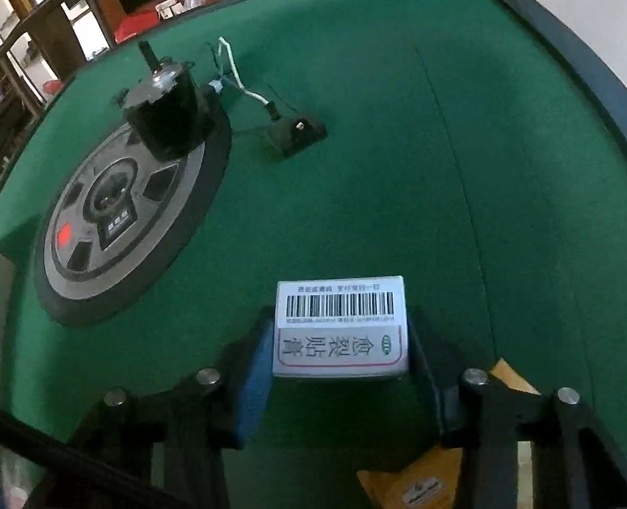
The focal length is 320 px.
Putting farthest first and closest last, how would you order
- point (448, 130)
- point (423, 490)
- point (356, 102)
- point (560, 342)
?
point (356, 102) → point (448, 130) → point (560, 342) → point (423, 490)

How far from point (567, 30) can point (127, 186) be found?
1.504ft

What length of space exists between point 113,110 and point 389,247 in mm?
368

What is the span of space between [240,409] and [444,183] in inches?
5.76

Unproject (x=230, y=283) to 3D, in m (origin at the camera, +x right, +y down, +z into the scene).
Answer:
(-0.043, 0.015, 0.166)

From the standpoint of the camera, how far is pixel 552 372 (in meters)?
0.105

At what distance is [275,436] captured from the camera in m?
0.125

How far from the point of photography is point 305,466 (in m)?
0.116

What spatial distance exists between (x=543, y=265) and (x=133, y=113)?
26.7 cm

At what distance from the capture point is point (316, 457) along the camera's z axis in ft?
0.384

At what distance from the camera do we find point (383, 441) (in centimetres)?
11.4

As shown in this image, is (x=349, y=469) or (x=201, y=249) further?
(x=201, y=249)

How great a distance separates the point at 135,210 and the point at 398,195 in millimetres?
181

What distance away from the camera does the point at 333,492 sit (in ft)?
0.354

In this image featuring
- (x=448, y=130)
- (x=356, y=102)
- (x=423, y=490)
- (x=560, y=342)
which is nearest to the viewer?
(x=423, y=490)

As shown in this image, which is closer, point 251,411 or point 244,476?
point 251,411

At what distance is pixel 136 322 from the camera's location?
0.169 metres

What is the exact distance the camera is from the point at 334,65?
0.776 ft

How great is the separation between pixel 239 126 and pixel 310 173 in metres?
0.082

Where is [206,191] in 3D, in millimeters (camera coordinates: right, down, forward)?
(-70, -40, 201)

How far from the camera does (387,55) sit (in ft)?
0.752

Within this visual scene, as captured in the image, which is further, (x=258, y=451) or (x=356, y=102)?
(x=356, y=102)

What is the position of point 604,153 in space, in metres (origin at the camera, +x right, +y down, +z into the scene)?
(0.189, -0.064, 0.141)
